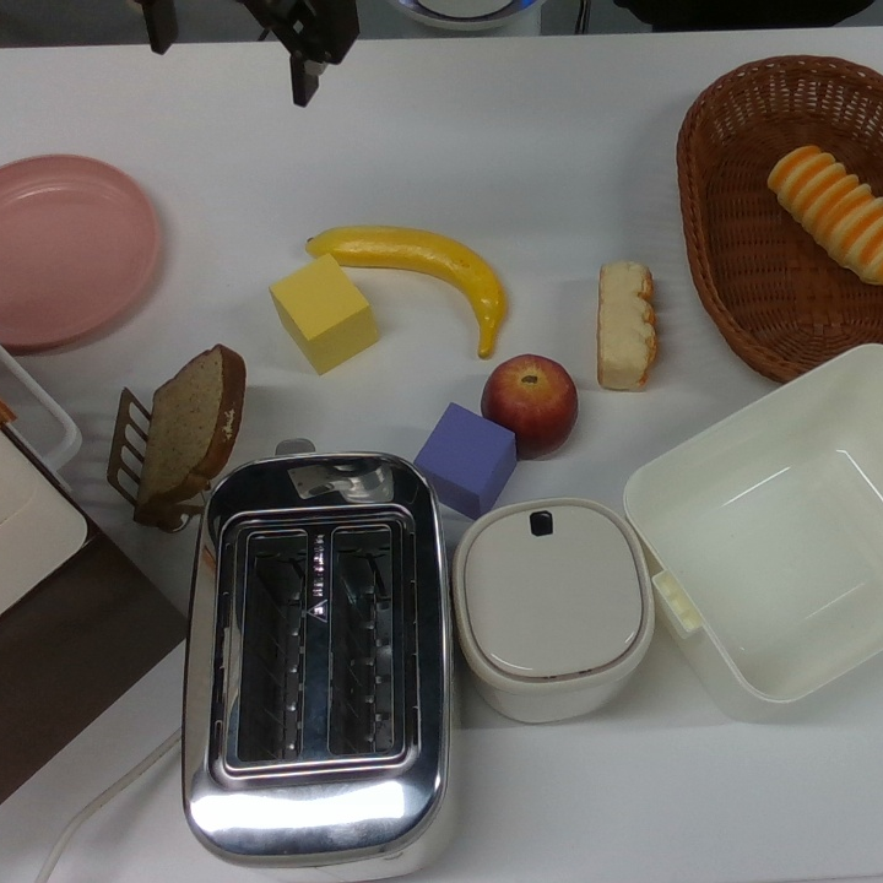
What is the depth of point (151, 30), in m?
0.648
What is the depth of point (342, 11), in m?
0.600
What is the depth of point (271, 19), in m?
0.599
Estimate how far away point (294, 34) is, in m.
0.610
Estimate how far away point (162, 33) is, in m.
0.653
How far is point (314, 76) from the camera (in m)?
0.640
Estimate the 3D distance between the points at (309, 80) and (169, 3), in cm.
9.7
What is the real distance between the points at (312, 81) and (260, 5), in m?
0.058
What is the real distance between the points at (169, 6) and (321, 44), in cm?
11.4
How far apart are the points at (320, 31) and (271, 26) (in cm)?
2.8
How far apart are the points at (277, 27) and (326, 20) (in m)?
0.032
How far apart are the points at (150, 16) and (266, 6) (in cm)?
9.2
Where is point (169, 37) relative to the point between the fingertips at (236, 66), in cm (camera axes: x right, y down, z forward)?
-4.0, -1.7, -0.2
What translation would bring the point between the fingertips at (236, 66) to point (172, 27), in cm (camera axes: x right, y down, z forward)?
-3.7, -2.2, -0.4
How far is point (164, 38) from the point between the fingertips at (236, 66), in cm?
4.4
